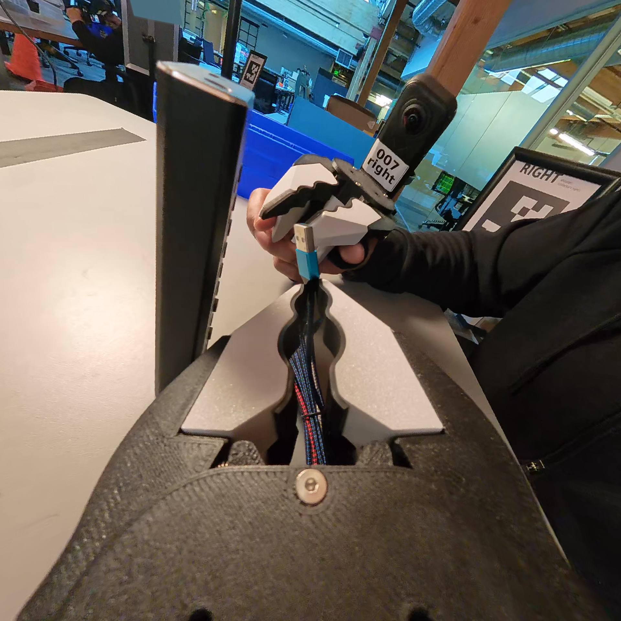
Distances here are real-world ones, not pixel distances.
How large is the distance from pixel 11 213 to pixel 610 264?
0.571 meters

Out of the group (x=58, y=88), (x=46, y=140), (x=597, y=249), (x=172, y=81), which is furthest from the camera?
(x=58, y=88)

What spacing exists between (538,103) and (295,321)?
413.4 centimetres

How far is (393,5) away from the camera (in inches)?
171.17

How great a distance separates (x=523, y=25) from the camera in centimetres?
292.3

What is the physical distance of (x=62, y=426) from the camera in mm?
138

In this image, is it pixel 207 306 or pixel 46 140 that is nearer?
pixel 207 306

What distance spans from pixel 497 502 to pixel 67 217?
0.365 m

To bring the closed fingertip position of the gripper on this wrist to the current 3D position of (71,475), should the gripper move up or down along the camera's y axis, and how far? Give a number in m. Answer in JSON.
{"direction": "down", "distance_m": 0.095}

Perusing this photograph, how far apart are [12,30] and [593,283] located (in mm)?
2373

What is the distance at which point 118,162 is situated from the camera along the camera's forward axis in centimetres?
37.7

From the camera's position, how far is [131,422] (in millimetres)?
150

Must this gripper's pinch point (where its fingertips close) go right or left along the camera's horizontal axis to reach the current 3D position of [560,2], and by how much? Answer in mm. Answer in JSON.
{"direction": "right", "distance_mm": 2413}

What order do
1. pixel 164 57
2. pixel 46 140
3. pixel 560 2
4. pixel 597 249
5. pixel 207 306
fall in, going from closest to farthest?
pixel 207 306
pixel 597 249
pixel 46 140
pixel 164 57
pixel 560 2

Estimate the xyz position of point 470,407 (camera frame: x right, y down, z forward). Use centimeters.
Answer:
(4.3, 2.6, 7.0)

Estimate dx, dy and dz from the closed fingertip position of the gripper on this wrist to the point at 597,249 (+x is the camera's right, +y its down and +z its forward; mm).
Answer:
(305, -49, 124)

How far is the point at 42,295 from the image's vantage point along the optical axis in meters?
0.187

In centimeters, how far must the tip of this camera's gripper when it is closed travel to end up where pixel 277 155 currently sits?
33.2

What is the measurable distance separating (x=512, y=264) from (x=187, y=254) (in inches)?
16.34

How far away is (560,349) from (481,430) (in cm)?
29.1

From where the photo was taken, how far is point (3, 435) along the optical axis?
127mm

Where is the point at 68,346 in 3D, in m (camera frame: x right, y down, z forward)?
(-0.156, 0.023, 0.168)

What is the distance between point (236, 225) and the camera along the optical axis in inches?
14.57

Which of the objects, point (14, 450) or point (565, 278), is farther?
point (565, 278)

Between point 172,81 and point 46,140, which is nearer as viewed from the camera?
point 172,81

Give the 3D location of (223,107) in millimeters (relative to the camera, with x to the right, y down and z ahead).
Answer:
(-24, -56, 72)

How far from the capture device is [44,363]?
15.6 centimetres
